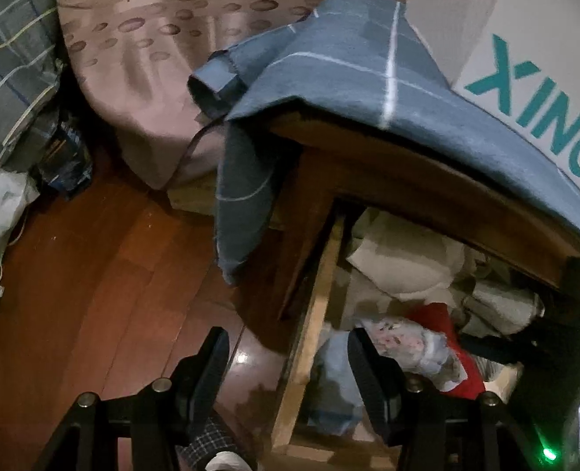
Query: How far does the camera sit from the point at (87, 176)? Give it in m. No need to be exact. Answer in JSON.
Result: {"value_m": 0.61}
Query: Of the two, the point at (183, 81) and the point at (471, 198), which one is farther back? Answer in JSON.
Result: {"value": "point at (183, 81)"}
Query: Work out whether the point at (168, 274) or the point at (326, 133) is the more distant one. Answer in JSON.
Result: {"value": "point at (168, 274)"}
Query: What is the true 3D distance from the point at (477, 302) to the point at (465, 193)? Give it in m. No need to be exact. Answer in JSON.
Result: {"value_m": 0.25}
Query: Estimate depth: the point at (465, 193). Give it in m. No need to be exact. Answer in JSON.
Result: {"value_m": 0.10}
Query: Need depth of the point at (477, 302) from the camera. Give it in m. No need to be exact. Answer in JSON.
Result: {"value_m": 0.27}
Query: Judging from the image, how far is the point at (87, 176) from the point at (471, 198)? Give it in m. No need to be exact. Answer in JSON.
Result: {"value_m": 0.85}
